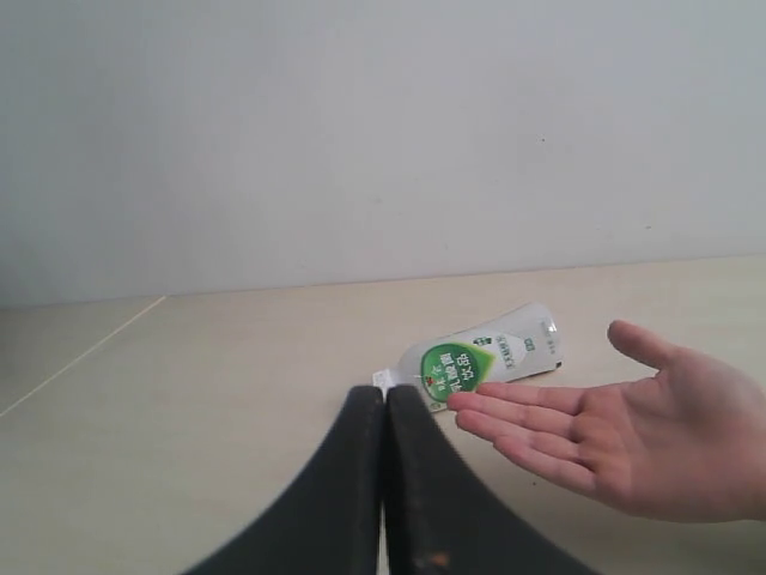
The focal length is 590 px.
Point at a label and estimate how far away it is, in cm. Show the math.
Position in the image: (453, 368)
Opposite edges: (421, 380), (492, 354)
Span in the image = √((492 - 421)² + (380 - 354)²) = 76 px
Physical span ≈ 6.8 cm
Distance = focal length · physical span / span in the image = 590 · 6.8 / 76 = 52.8 cm
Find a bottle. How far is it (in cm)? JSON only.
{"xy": [515, 346], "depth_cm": 52.8}
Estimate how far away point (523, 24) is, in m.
0.62
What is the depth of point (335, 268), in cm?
89.0
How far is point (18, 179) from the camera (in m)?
1.04
